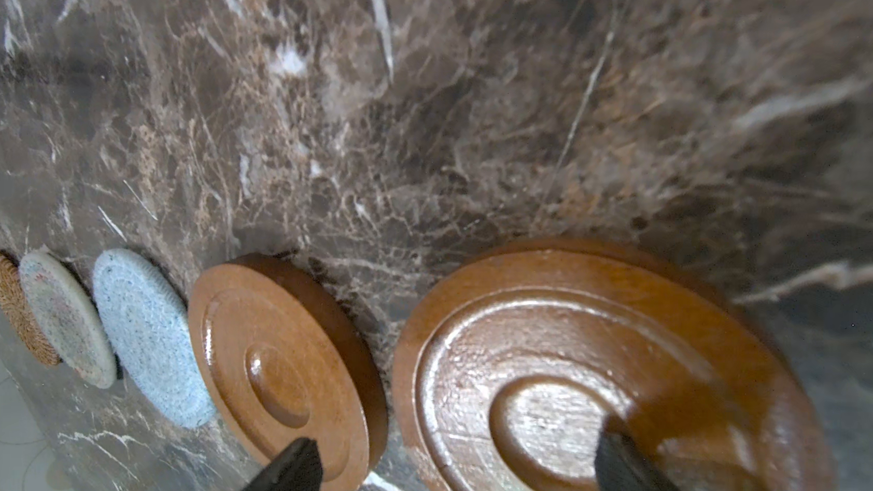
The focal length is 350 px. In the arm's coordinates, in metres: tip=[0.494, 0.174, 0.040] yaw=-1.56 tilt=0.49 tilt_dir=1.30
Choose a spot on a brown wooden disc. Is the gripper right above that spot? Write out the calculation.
Brown wooden disc: at (291, 380)
Spot straight below the gripper: (474, 422)
Gap right in the image ≈ -0.087 m
Gap up in the image ≈ -0.019 m (measured parallel to the ground, though from here the point appears above the landing spot)
Image right, in the arm's axes = (cos(yaw), sin(yaw)) = (cos(-1.56), sin(-1.56)) = (0.011, -1.000)
Image up, in the arm's axes = (-sin(yaw), cos(yaw)) = (1.000, 0.011)
Move = gap right × image right + gap up × image up = -0.087 × (0.011, -1.000) + (-0.019) × (1.000, 0.011) = (-0.020, 0.087) m
New position = tip + move = (0.494, 0.174) + (-0.020, 0.087) = (0.474, 0.261) m
Distance to move = √((-0.020)² + 0.087²) = 0.089 m
Lined up (within 0.02 m)? 0.089 ≥ 0.02, so no
